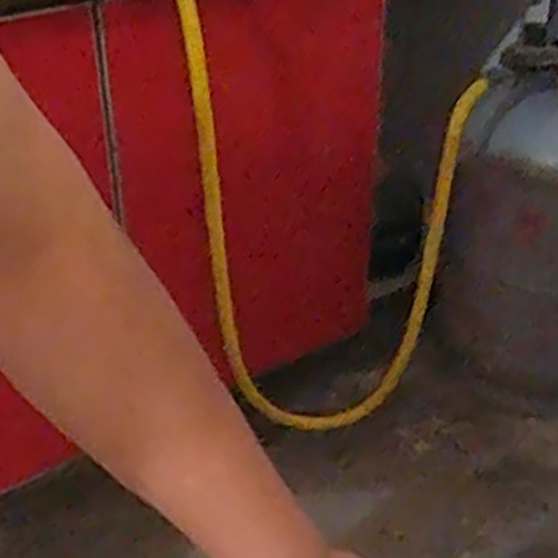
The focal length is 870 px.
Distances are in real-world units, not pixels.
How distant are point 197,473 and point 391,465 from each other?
97.5cm

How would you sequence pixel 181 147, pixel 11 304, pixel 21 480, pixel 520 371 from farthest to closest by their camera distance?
1. pixel 520 371
2. pixel 21 480
3. pixel 181 147
4. pixel 11 304

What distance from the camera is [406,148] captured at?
1428 millimetres

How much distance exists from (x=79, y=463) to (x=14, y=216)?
1002mm

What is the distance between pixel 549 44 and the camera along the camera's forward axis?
1.153 m

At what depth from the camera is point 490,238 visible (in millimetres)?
1344

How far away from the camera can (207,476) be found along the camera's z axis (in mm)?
399

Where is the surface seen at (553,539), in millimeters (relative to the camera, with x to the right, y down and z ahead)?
(393, 373, 1240)

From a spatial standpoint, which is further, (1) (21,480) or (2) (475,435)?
(2) (475,435)

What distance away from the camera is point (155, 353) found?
38.7 cm

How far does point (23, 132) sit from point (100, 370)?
106 millimetres

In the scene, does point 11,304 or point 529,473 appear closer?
point 11,304

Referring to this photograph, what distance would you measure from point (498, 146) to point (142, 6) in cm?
60.9

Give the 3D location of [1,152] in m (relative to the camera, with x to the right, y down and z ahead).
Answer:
(-0.113, -0.052, 0.354)

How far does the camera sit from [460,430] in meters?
1.430

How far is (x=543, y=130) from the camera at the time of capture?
123.0 cm

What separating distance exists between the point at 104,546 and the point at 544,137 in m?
0.853

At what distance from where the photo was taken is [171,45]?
0.911 metres

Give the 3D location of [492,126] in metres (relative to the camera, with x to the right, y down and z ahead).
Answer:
(0.317, -0.227, 1.273)

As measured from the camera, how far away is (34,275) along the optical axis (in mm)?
366

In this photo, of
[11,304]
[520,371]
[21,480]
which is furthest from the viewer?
[520,371]

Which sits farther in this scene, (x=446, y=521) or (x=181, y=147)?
(x=446, y=521)

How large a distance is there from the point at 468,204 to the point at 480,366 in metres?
0.274
